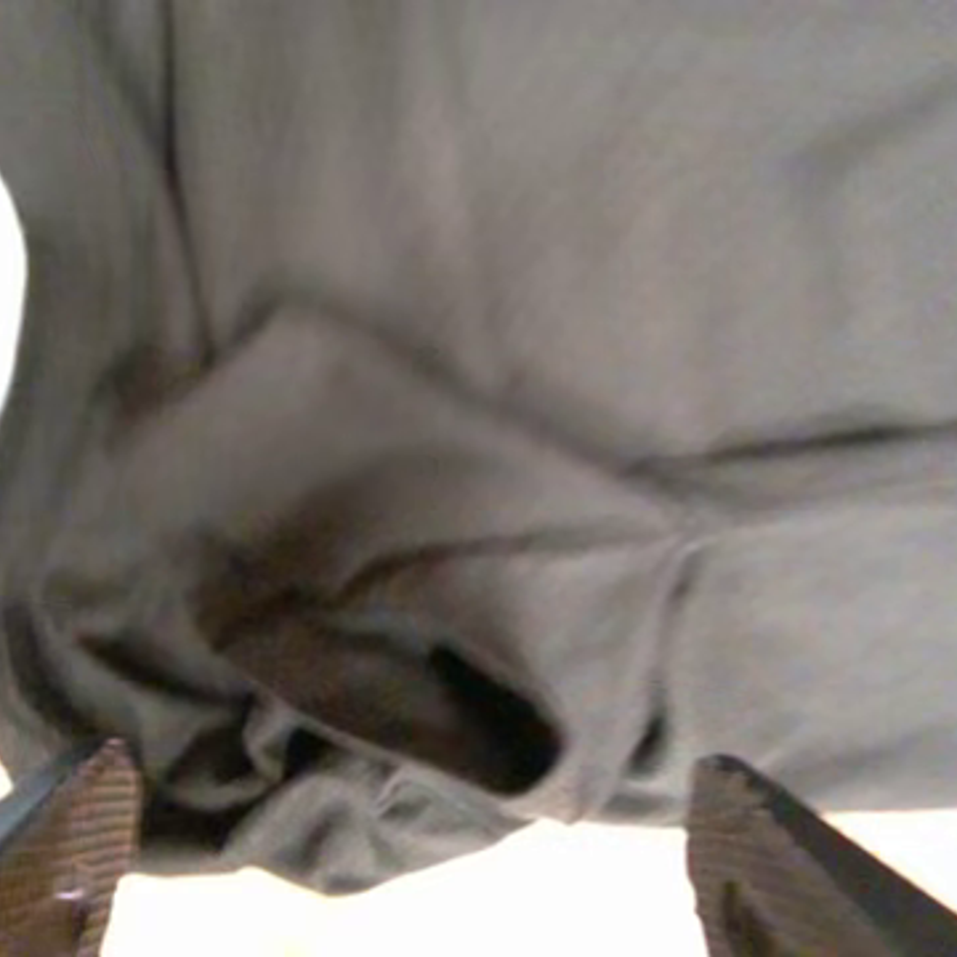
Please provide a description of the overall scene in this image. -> A rumpled piece of grey fabric fills most of the view, with several folds and a dark, shadowed opening near its lower part. It lies against a very bright, white background. The two ridged jaws of a gripper are visible at the lower left and lower right.
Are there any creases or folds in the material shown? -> Yes, the material has several visible creases and folds.
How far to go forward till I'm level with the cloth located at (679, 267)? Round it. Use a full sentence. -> The forward distance from the fingertips along the gripper's axis to the cloth located at (679, 267) is 0.15 metres.
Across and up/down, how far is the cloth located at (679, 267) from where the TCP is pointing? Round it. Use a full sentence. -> In the plane normal to the approach direction, the tool must move to align with the cloth located at (679, 267) by 0.07 metres to the right and 0.03 metres up.
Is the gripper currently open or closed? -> The gripper is open.
